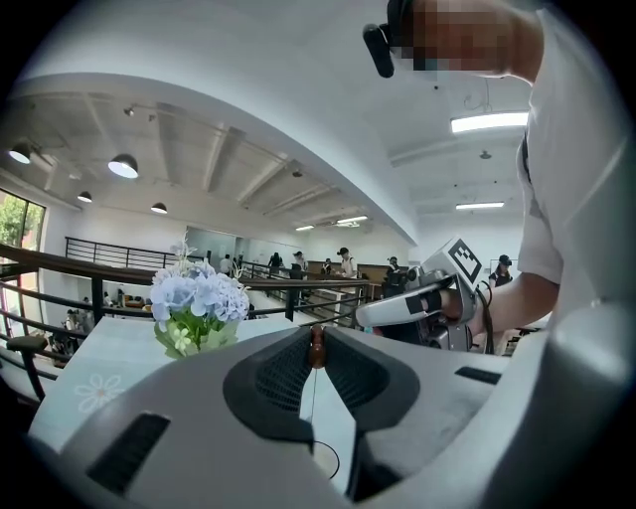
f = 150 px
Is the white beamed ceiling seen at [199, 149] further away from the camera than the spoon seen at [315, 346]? yes
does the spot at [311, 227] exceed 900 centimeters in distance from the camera no
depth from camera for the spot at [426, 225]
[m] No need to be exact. 4.15
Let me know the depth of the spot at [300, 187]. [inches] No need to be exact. 163
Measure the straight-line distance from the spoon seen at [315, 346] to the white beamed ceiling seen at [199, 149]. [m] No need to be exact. 4.54
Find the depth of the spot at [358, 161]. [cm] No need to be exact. 185
